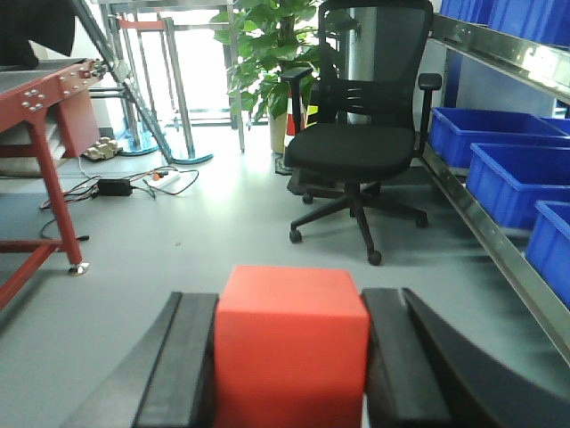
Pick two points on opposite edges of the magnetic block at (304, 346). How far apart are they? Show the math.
Real size ≈ 3.0 cm
Opposite edges: (215, 346), (367, 346)
Size in pixels = 367 − 215 = 152 px
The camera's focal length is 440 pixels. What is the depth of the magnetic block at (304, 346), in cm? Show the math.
Depth = focal length × real size ÷ size in pixels = 440 × 3.0 ÷ 152 = 8.7 cm
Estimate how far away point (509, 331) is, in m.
1.44
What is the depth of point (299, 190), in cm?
233.8
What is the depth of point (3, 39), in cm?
168.4
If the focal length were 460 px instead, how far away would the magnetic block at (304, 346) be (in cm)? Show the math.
Depth = focal length × real size ÷ size in pixels = 460 × 3.0 ÷ 152 = 9.1 cm
